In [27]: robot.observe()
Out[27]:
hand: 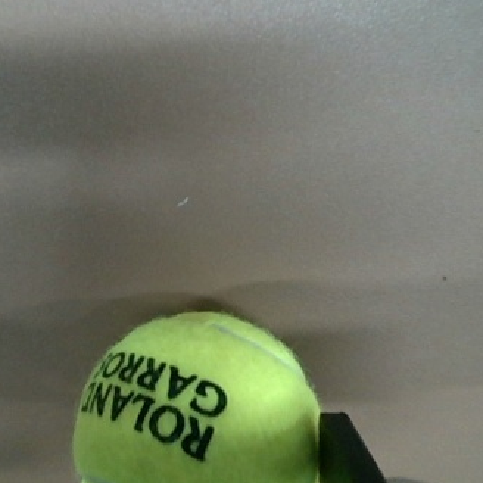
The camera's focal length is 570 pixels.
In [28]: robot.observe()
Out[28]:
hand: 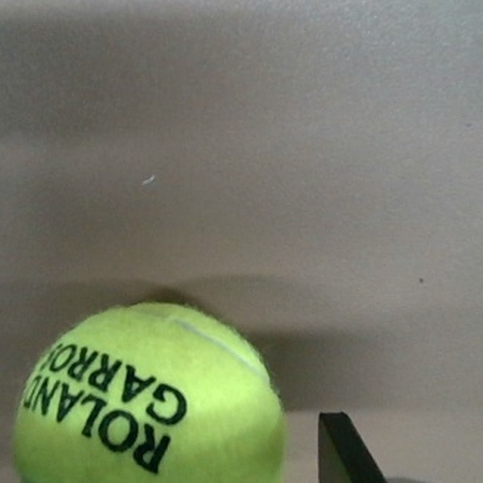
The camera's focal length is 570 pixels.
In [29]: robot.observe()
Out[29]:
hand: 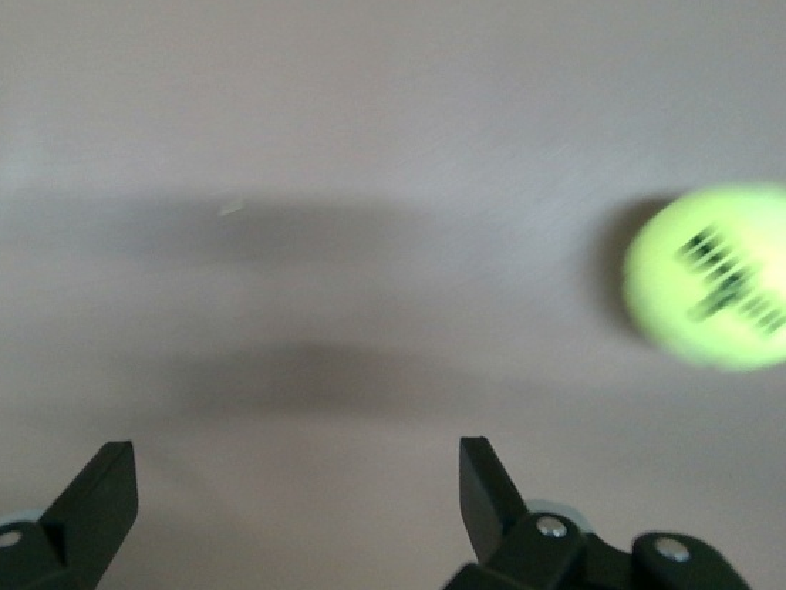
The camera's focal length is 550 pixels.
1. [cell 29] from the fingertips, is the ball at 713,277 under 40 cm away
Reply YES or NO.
YES.
